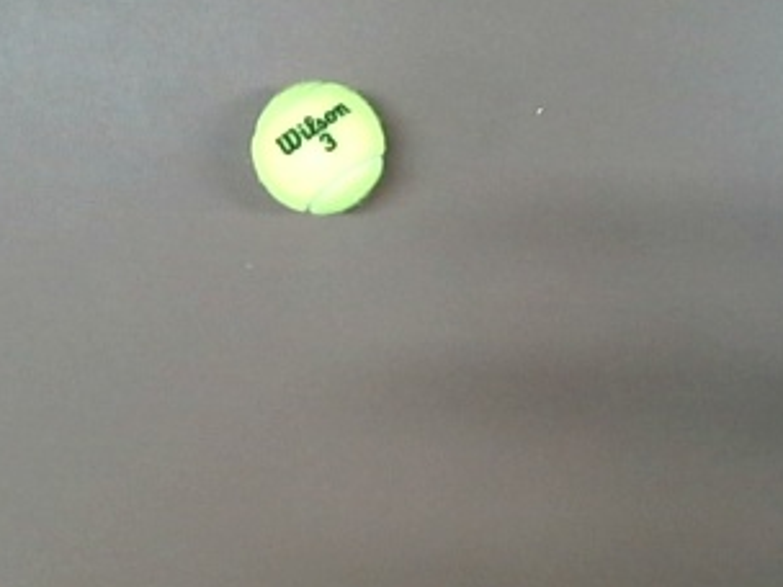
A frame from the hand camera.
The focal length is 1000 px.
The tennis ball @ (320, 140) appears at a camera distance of 497 millimetres.
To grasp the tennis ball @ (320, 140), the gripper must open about 68 millimetres.
